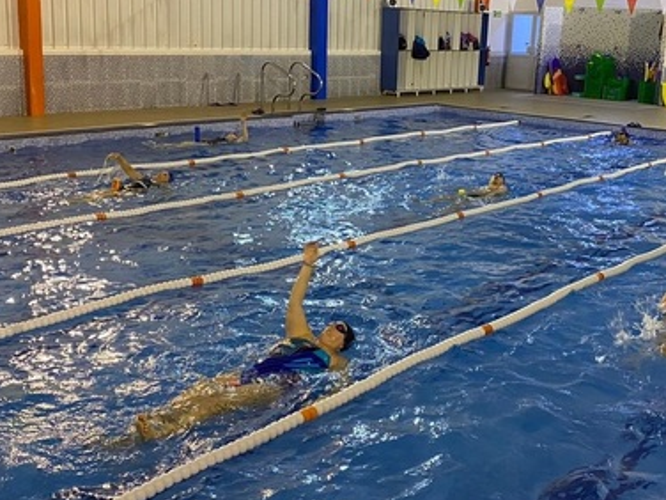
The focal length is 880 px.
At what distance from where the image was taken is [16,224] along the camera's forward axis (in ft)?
27.4

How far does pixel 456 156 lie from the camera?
13.2 meters

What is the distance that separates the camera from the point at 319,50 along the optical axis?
18316 mm

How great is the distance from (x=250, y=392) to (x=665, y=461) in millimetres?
2167

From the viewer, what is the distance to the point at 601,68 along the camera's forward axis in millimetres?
22403

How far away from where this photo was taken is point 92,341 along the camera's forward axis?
223 inches

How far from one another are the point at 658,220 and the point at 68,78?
30.8ft

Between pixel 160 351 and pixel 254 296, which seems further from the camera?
pixel 254 296

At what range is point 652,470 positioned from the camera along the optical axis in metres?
4.16

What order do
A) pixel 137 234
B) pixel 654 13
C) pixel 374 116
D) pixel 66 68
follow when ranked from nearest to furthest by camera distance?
pixel 137 234
pixel 66 68
pixel 374 116
pixel 654 13

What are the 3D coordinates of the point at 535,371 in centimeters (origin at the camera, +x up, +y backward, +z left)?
(-76, -540, -126)

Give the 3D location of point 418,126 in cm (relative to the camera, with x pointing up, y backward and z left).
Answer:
(235, -1678, -164)

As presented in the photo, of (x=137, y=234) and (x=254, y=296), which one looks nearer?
(x=254, y=296)

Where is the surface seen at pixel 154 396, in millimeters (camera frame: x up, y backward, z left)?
(-792, -4883, 958)

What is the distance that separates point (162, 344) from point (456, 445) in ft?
6.87

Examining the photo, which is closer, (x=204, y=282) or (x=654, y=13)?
(x=204, y=282)

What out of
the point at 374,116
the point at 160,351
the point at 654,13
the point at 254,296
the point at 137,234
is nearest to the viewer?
the point at 160,351

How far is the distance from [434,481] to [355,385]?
1003 millimetres

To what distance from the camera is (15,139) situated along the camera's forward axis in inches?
468

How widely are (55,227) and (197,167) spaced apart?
3.44m

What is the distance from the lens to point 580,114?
18280 millimetres

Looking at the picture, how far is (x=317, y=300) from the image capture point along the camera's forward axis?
656cm

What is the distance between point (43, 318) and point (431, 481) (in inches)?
118
